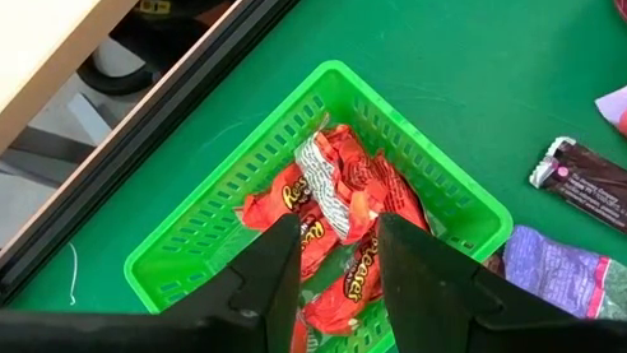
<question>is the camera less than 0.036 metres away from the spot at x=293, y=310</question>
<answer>nope</answer>
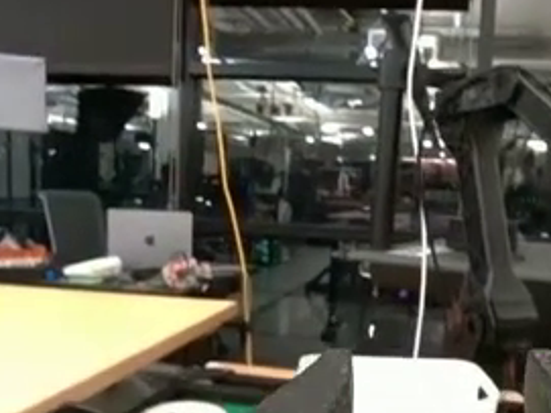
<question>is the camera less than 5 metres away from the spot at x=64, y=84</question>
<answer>yep</answer>
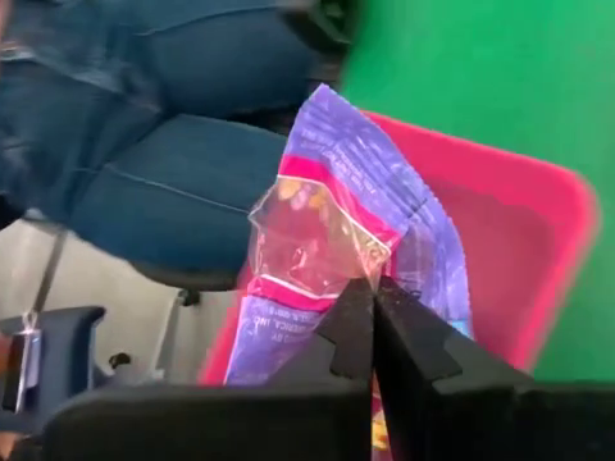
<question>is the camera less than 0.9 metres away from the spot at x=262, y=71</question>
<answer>yep</answer>
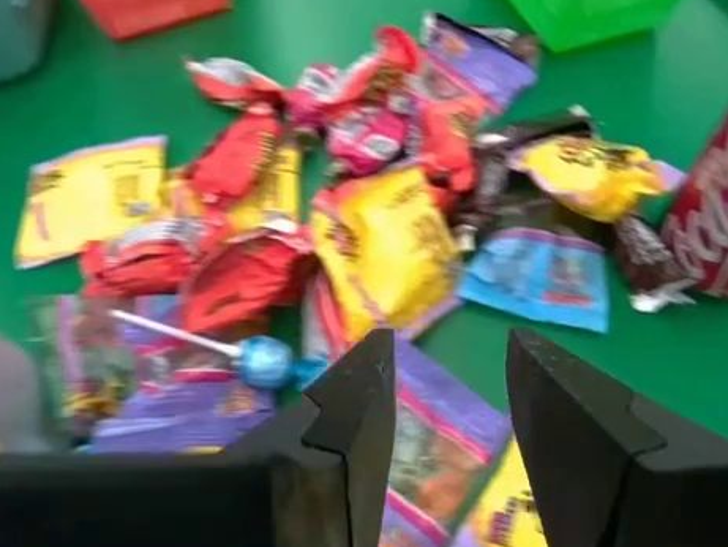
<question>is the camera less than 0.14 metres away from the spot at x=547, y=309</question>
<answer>nope</answer>
